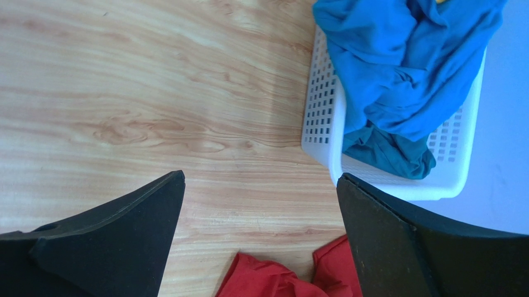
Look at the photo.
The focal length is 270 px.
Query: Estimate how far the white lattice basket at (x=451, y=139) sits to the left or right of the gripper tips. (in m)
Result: Right: 0.278 m.
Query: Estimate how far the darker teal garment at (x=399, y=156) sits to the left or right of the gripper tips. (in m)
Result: Right: 0.169 m.
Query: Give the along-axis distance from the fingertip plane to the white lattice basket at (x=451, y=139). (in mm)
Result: 173 mm.
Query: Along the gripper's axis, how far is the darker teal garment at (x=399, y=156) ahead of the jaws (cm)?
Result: 11.7 cm.
